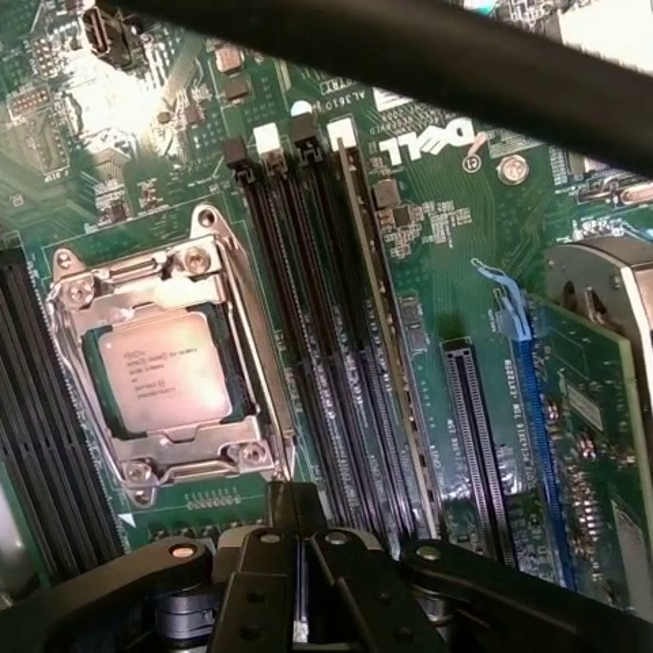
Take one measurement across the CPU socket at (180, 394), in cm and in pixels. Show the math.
True size ≈ 8.3 cm
Edge pixels: (137, 254), (206, 477)
Apparent size = √((206 − 137)² + (477 − 254)²) = 233 px
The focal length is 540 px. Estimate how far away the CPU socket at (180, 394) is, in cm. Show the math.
Depth = focal length × true size / apparent size = 540 × 8.3 / 233 = 19.2 cm
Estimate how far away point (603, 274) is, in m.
0.10
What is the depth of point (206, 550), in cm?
10.2
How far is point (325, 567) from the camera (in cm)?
9.4
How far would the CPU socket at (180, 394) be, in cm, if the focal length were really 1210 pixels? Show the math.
Depth = focal length × true size / apparent size = 1210 × 8.3 / 233 = 43.1 cm
